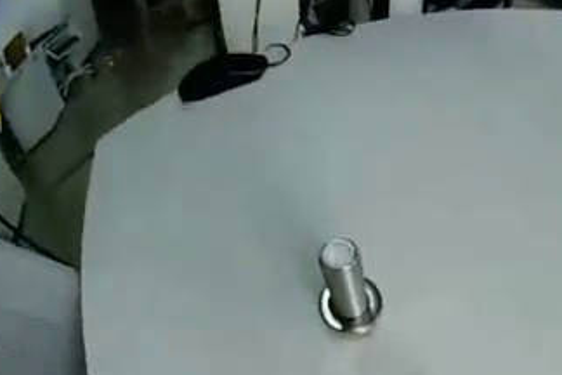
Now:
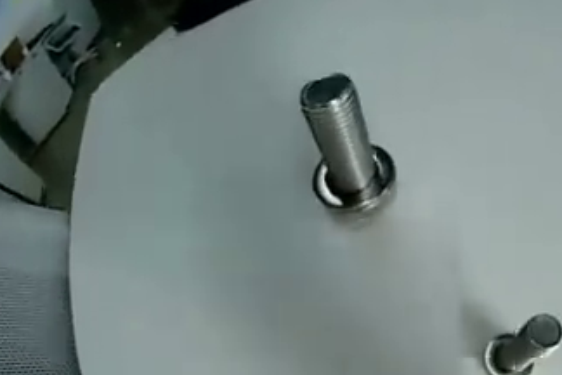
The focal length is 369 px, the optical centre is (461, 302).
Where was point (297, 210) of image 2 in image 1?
[298, 323]
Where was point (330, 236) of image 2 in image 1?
[328, 354]
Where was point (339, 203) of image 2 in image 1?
[338, 327]
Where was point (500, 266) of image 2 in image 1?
out of view
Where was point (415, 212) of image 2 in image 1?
[399, 336]
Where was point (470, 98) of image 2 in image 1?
[447, 227]
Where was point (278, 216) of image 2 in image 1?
[284, 326]
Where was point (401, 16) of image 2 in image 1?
[391, 127]
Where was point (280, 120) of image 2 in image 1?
[282, 231]
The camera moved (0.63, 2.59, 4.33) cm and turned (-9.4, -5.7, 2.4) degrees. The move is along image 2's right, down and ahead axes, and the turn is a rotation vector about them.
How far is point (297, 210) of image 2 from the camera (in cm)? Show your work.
Match in image 1: (298, 323)
Lens distortion: too large to triangulate
Depth ~ 15.4 cm
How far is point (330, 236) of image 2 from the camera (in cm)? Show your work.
Match in image 1: (328, 354)
Lens distortion: too large to triangulate
Depth ~ 15.1 cm
